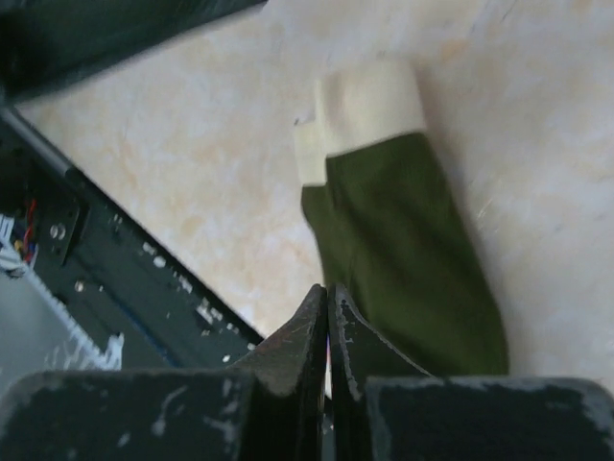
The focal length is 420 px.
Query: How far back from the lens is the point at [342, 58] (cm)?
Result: about 24.4 centimetres
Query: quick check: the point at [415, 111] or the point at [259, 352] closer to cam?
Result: the point at [259, 352]
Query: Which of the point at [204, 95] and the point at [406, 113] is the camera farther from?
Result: the point at [204, 95]
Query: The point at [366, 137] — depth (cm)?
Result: about 18.8 centimetres
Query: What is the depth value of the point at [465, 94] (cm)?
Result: about 20.7 centimetres
